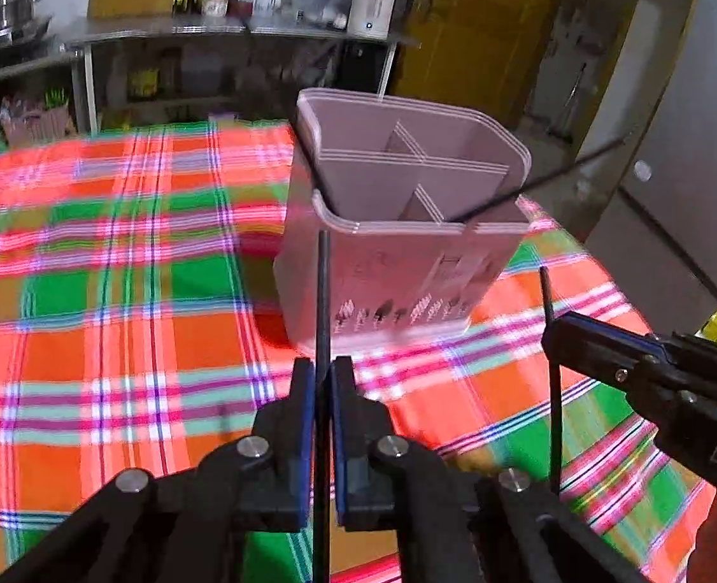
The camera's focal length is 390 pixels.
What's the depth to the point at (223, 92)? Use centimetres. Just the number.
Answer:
130
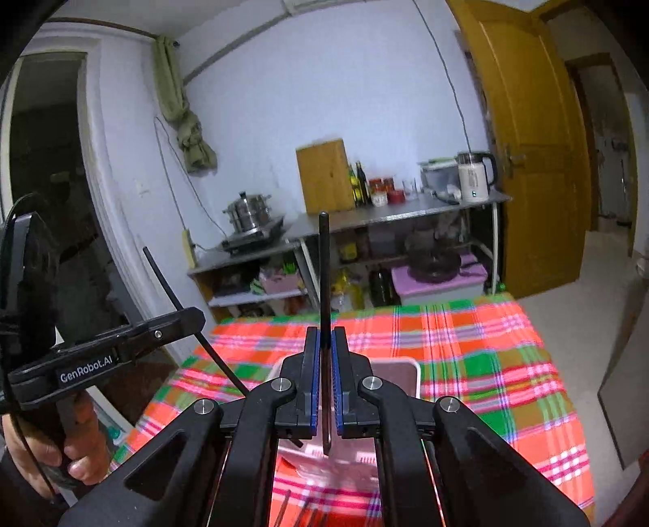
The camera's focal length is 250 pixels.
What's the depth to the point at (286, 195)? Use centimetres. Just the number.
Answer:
159
